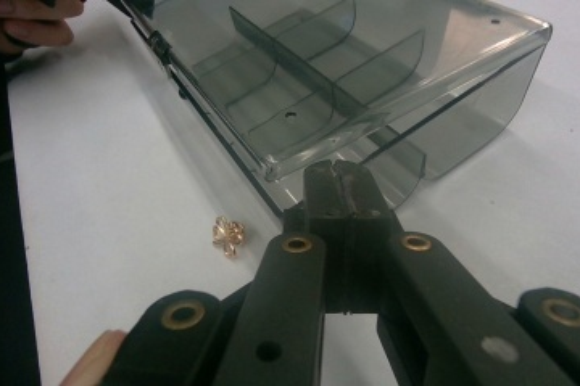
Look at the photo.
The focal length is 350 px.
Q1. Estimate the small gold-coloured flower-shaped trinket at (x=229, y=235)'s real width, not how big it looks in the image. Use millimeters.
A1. 15 mm

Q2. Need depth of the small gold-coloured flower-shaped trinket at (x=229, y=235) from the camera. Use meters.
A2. 0.15 m

